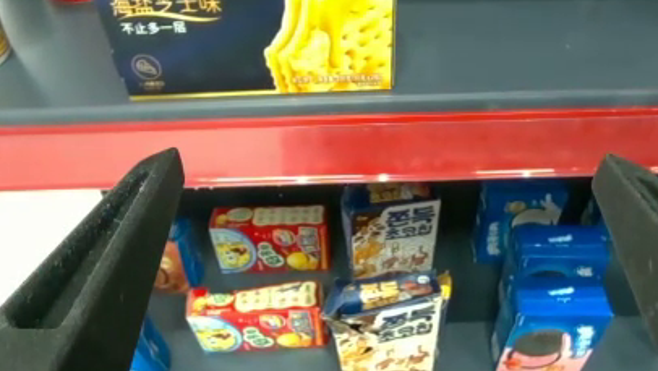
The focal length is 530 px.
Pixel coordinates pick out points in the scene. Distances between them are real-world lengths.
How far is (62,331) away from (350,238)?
556 millimetres

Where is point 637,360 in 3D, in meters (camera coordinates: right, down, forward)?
(0.374, 0.212, 0.613)

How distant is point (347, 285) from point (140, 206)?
0.437m

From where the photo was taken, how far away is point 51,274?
8.7cm

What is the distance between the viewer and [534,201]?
642mm

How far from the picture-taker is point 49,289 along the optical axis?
8.6cm

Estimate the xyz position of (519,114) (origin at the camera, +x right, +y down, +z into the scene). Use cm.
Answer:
(11.3, -4.2, 30.8)

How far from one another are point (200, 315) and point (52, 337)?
540 millimetres

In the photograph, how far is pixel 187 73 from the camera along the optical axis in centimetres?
31.5

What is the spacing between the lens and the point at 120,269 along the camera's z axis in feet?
0.308

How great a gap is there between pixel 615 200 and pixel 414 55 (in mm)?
245

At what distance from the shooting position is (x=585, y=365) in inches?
24.01

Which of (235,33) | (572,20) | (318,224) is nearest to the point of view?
(235,33)

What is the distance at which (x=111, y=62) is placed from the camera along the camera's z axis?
358mm

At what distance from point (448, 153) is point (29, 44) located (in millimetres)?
303

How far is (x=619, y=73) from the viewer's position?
12.57 inches

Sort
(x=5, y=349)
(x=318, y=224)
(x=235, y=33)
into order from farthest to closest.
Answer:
(x=318, y=224)
(x=235, y=33)
(x=5, y=349)

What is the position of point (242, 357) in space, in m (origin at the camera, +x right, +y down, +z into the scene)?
(-0.104, 0.209, 0.637)

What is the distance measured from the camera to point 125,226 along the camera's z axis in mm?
100

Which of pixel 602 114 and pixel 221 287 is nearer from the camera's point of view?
pixel 602 114

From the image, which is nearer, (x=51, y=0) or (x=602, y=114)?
(x=602, y=114)

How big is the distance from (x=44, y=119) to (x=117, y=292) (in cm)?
26.9
